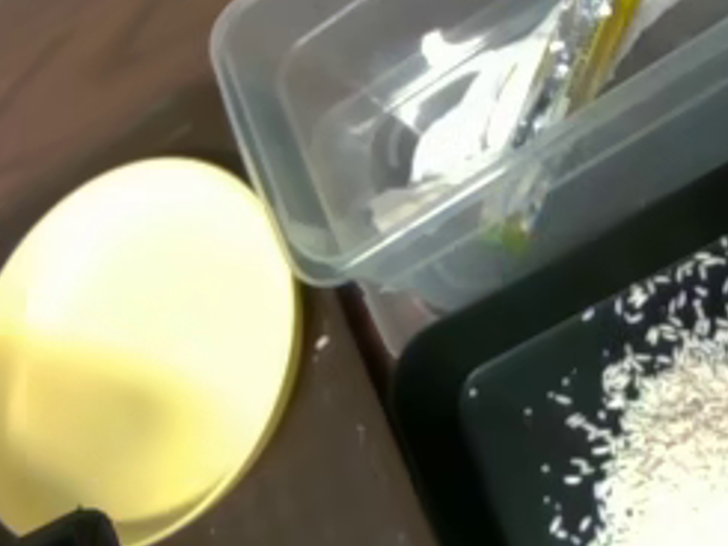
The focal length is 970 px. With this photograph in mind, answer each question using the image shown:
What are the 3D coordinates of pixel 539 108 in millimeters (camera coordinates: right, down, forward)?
(70, -66, 379)

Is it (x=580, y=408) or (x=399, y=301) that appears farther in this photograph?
(x=399, y=301)

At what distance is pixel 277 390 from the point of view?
0.434 metres

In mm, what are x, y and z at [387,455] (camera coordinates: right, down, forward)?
(12, 76, 411)

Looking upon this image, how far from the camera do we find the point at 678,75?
28.2 cm

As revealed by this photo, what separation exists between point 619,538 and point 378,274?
132 mm

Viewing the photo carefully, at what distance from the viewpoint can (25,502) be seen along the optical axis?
491 millimetres

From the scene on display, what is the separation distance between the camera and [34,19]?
0.617 m

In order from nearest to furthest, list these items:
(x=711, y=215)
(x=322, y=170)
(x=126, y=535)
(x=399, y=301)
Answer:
(x=711, y=215) < (x=322, y=170) < (x=399, y=301) < (x=126, y=535)

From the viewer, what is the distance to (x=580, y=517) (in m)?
0.360

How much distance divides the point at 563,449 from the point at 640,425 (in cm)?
3.3

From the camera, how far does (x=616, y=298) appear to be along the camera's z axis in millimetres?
376

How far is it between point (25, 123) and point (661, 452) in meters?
0.412

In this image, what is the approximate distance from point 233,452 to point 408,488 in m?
0.087

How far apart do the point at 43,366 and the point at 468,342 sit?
233 mm

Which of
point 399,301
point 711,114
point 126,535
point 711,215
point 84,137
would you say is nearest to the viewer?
point 711,114

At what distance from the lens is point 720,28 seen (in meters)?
0.274

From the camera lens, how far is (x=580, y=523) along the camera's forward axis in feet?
1.179

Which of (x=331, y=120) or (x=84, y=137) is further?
(x=84, y=137)

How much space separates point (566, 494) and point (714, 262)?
0.350 ft

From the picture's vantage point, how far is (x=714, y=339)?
34.9 centimetres

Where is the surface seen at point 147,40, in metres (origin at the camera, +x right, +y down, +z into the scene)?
(-0.114, -0.128, 0.565)

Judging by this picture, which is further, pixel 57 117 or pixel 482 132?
pixel 57 117
